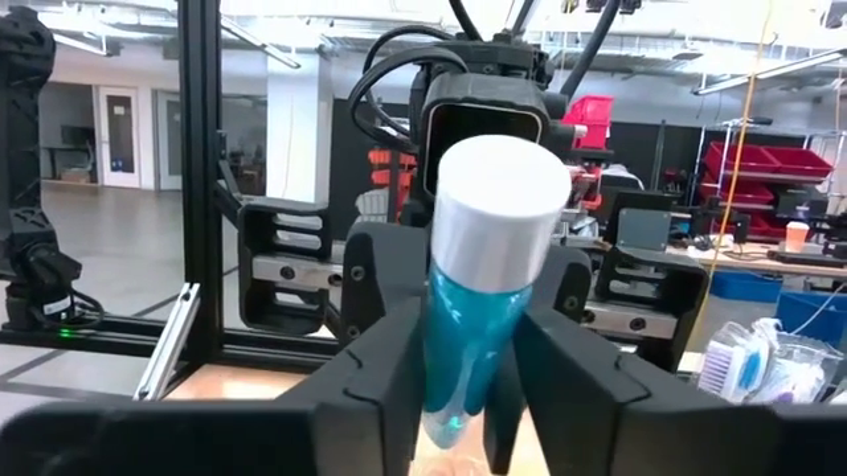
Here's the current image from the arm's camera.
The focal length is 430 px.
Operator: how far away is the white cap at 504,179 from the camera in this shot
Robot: 0.068 metres
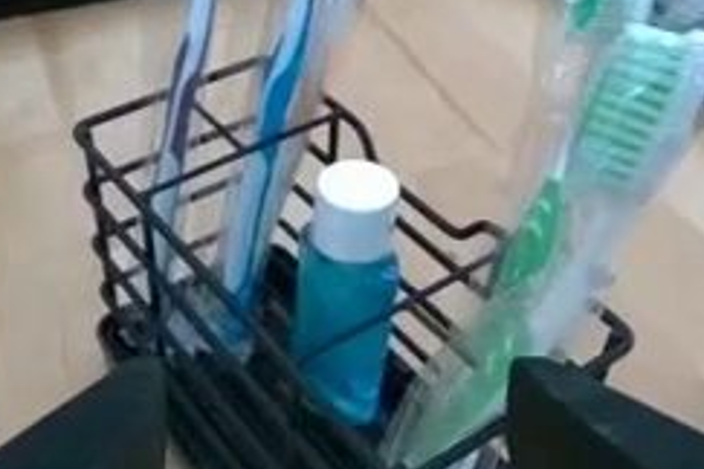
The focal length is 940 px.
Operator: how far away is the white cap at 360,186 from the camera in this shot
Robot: 0.253 metres
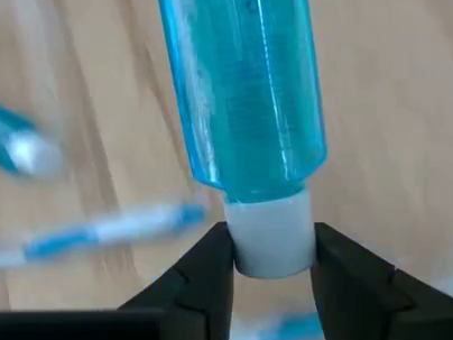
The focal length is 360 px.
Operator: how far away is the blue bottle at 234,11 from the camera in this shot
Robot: 0.076 metres
